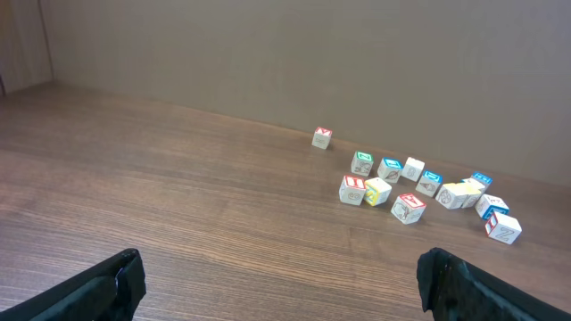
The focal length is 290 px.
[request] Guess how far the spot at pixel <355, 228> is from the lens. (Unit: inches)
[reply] 15.2 inches
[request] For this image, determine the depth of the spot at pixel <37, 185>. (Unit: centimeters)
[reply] 34.6 centimeters
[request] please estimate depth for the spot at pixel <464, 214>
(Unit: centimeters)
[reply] 46.7 centimeters
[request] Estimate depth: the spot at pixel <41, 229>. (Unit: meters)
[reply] 0.292 meters
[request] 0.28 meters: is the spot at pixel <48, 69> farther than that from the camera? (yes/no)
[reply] yes
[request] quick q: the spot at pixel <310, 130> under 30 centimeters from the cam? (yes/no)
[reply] no
